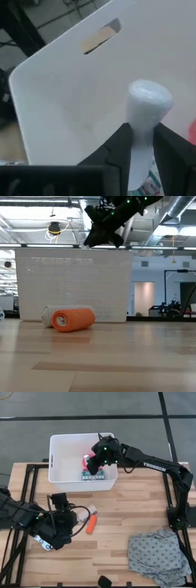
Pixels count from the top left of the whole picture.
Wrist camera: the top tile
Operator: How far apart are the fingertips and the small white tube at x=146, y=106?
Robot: about 15 mm
